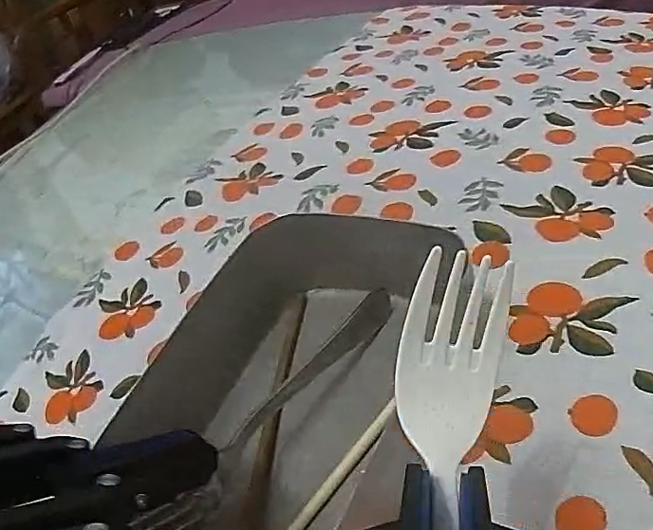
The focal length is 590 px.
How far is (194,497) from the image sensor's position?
20.4 centimetres

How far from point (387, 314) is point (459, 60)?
0.32 m

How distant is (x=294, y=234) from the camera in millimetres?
307

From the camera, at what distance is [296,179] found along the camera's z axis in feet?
1.43

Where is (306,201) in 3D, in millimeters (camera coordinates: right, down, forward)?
(-15, -44, 404)

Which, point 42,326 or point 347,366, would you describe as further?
point 42,326

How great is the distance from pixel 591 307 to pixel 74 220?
481 millimetres

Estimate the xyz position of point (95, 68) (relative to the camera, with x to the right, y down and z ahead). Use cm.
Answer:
(-64.9, -54.5, 146.2)

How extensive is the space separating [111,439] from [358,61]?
465 mm

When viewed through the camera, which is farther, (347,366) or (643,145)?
(643,145)

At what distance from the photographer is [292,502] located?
0.24 metres

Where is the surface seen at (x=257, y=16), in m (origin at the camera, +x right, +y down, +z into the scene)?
(-0.185, -0.596, 1.315)

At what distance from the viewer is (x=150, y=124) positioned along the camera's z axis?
662 mm

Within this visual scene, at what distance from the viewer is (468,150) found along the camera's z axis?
0.40m

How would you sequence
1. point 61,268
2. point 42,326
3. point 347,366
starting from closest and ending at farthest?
point 347,366, point 42,326, point 61,268

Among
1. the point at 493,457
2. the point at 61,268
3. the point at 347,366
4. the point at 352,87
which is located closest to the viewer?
the point at 493,457

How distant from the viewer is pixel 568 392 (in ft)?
0.77

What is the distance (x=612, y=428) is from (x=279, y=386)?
15.7 centimetres

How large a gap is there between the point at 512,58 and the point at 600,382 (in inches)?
14.29

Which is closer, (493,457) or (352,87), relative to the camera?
(493,457)

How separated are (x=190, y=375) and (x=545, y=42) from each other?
0.45 meters

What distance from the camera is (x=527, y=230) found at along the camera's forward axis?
12.51 inches

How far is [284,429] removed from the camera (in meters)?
0.27
